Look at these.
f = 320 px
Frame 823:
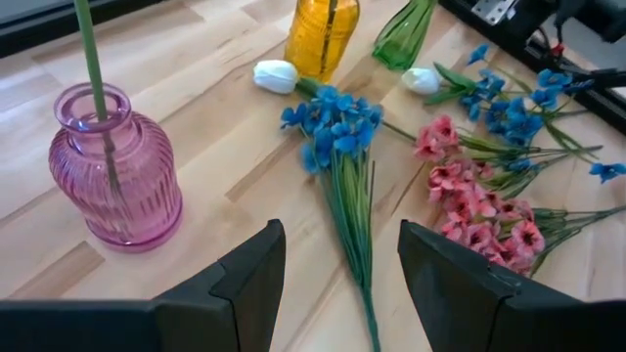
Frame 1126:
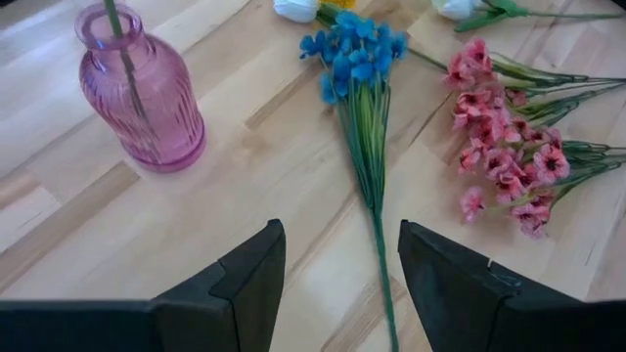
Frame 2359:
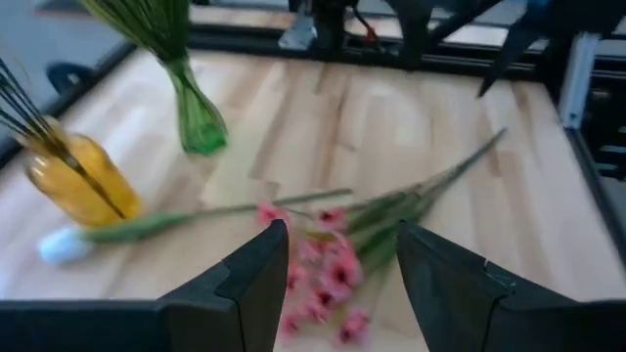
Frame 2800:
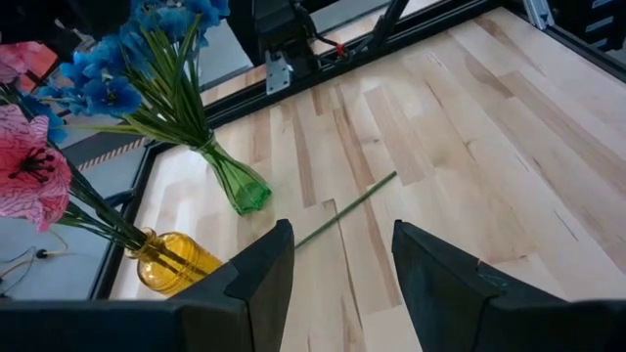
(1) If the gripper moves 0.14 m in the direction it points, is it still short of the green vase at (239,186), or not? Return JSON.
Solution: {"answer": true}
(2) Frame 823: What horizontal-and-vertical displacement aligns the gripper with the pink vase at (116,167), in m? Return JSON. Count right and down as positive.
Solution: {"right_m": -0.112, "down_m": -0.006}
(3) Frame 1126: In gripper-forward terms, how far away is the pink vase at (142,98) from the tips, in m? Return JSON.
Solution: {"answer_m": 0.091}
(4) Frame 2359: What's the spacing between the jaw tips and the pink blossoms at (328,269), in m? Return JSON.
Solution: {"answer_m": 0.177}
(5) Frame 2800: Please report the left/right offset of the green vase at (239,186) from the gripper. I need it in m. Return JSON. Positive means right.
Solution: {"right_m": -0.116}
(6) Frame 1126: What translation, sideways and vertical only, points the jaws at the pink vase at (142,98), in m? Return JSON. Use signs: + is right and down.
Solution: {"right_m": -0.111, "down_m": -0.037}
